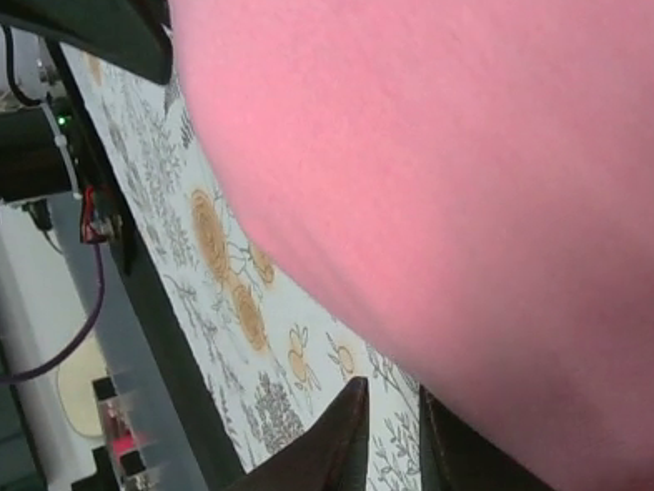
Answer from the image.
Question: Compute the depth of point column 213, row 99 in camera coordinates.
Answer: 13.2 cm

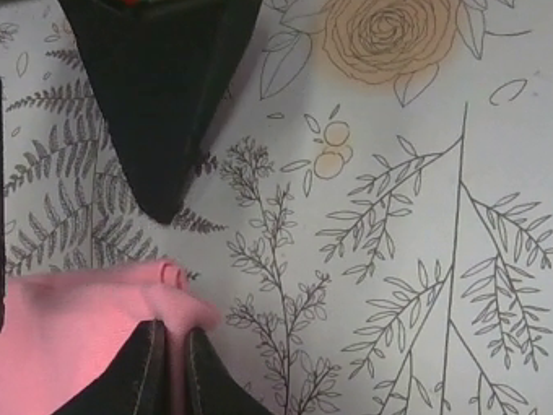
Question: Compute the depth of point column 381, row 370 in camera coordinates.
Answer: 18.8 cm

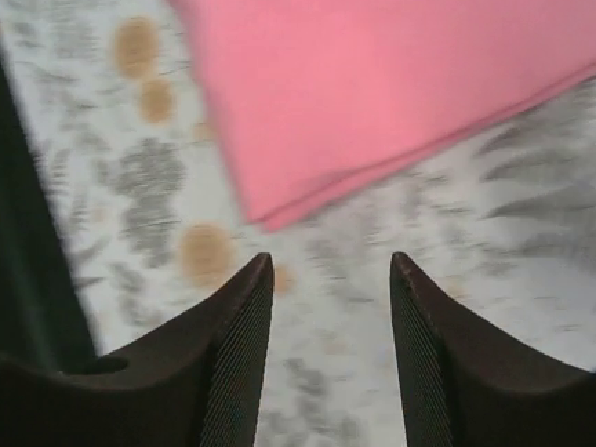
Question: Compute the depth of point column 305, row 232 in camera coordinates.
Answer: 31.1 cm

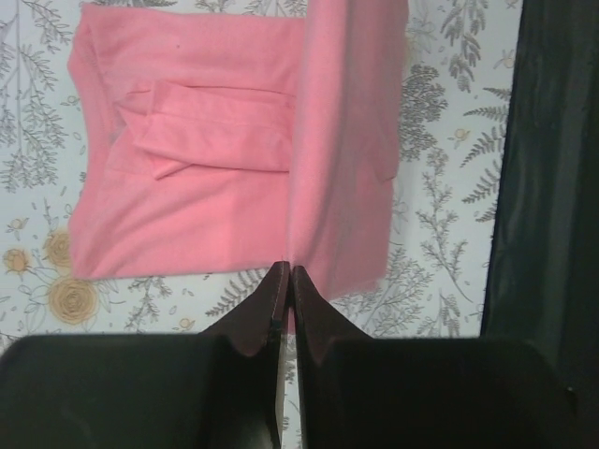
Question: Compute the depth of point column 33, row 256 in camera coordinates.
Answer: 29.4 cm

